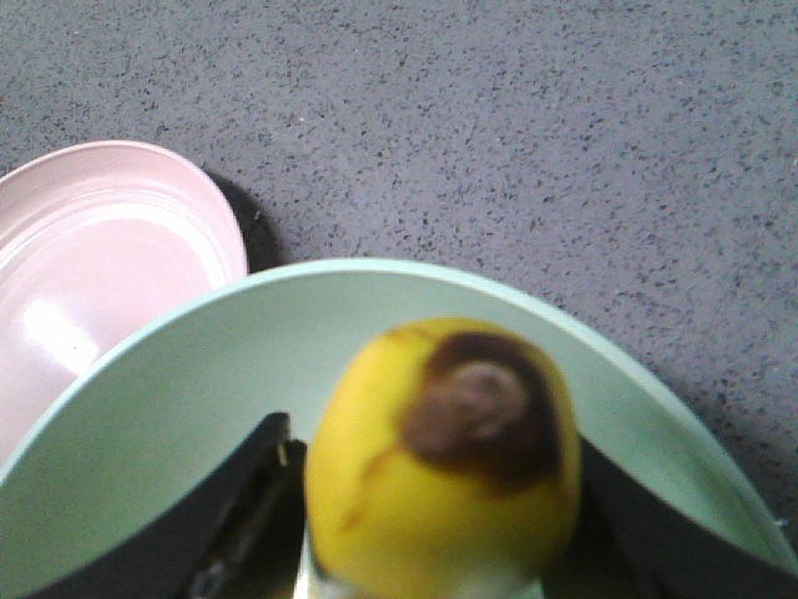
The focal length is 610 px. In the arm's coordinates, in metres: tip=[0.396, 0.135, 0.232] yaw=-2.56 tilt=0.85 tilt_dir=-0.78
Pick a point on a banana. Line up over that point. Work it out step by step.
Banana: pixel (442, 468)
Going straight down, the gripper lands at: (410, 453)
Offset right in the image ≈ 0.013 m
Offset up in the image ≈ -0.011 m
Image right, in the arm's axes = (cos(yaw), sin(yaw)) = (cos(-2.56), sin(-2.56)) = (-0.836, -0.549)
Image up, in the arm's axes = (-sin(yaw), cos(yaw)) = (0.549, -0.836)
Move = offset right × image right + offset up × image up = 0.013 × (-0.836, -0.549) + (-0.011) × (0.549, -0.836) = (-0.017, 0.002) m
New position = tip + move = (0.396, 0.135) + (-0.017, 0.002) = (0.379, 0.137) m
Distance to move = √((-0.017)² + 0.002²) = 0.017 m
Lined up before moving (within 0.02 m)? 0.017 < 0.02, so yes
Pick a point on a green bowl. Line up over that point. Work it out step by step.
Green bowl: pixel (262, 346)
Going straight down, the gripper lands at: (410, 453)
Offset right in the image ≈ -0.056 m
Offset up in the image ≈ 0.044 m
Image right, in the arm's axes = (cos(yaw), sin(yaw)) = (cos(-2.56), sin(-2.56)) = (-0.836, -0.549)
Image up, in the arm's axes = (-sin(yaw), cos(yaw)) = (0.549, -0.836)
Move = offset right × image right + offset up × image up = -0.056 × (-0.836, -0.549) + 0.044 × (0.549, -0.836) = (0.071, -0.006) m
New position = tip + move = (0.396, 0.135) + (0.071, -0.006) = (0.467, 0.129) m
Distance to move = √(0.071² + (-0.006)²) = 0.071 m
Lined up before moving (within 0.02 m)? 0.071 ≥ 0.02, so no
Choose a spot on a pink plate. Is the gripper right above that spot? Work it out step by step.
Pink plate: pixel (117, 231)
Going straight down, the gripper lands at: (410, 453)
Offset right in the image ≈ -0.175 m
Offset up in the image ≈ 0.142 m
Image right, in the arm's axes = (cos(yaw), sin(yaw)) = (cos(-2.56), sin(-2.56)) = (-0.836, -0.549)
Image up, in the arm's axes = (-sin(yaw), cos(yaw)) = (0.549, -0.836)
Move = offset right × image right + offset up × image up = -0.175 × (-0.836, -0.549) + 0.142 × (0.549, -0.836) = (0.224, -0.023) m
New position = tip + move = (0.396, 0.135) + (0.224, -0.023) = (0.620, 0.112) m
Distance to move = √(0.224² + (-0.023)²) = 0.225 m
Lined up (within 0.02 m)? 0.225 ≥ 0.02, so no
